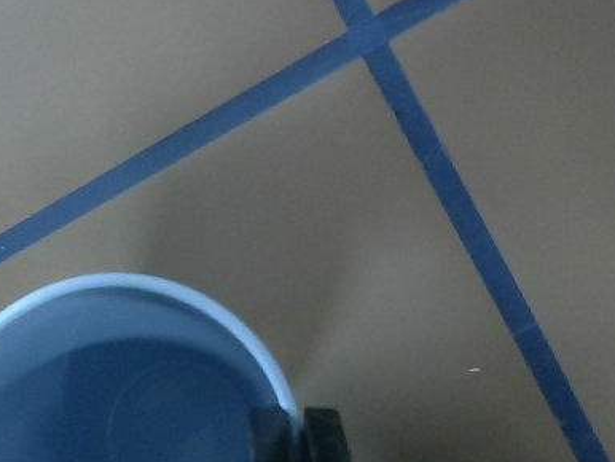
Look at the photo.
The surface at (574, 378) — depth?
(1) 0.08 m
(2) 0.12 m
(3) 0.18 m
(4) 0.27 m

(4)

The surface at (370, 90) — depth?
(1) 0.15 m
(2) 0.09 m
(3) 0.05 m
(4) 0.26 m

(4)

The surface at (303, 360) — depth?
(1) 0.28 m
(2) 0.58 m
(3) 0.06 m
(4) 0.13 m

(1)

The surface at (158, 236) — depth?
(1) 0.41 m
(2) 0.18 m
(3) 0.27 m
(4) 0.62 m

(3)

The surface at (305, 364) — depth?
(1) 0.14 m
(2) 0.28 m
(3) 0.55 m
(4) 0.07 m

(2)

